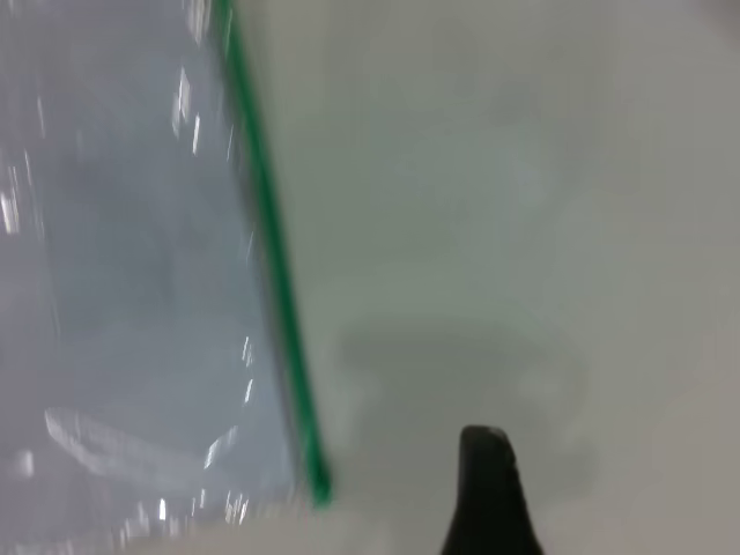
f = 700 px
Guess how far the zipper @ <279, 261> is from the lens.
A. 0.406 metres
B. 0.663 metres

A

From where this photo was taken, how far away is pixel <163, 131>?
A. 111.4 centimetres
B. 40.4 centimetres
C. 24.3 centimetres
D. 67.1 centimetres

B

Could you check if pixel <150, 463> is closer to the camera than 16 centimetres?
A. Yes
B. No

B

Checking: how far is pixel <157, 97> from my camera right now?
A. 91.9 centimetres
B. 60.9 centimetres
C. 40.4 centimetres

C

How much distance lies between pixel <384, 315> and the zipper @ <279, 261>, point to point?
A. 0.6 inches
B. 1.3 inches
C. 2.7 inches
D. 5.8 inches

C

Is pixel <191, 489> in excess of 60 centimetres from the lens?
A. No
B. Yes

A

